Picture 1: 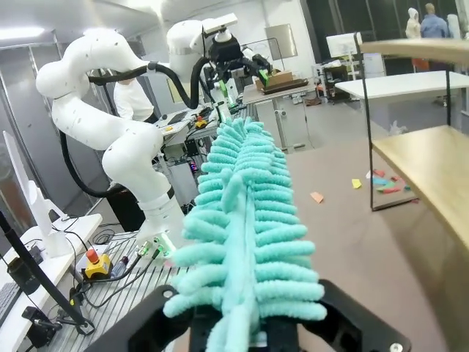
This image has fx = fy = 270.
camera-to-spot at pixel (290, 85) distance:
6.8 ft
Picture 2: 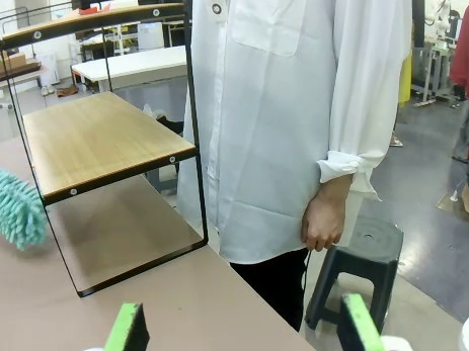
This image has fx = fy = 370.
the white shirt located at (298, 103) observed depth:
1.9 ft
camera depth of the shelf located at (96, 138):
1.7 ft
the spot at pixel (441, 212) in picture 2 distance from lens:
6.7 ft
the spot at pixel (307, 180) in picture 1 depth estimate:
2.3 ft
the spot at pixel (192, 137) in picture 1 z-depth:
7.1 ft
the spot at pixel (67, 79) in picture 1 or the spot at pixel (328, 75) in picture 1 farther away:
The spot at pixel (328, 75) in picture 1
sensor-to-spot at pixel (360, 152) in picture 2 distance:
1.8 ft
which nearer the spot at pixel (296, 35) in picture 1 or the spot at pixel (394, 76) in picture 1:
The spot at pixel (394, 76) in picture 1
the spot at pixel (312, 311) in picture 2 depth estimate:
4.3 ft
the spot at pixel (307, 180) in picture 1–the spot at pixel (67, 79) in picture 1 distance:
2.4 ft
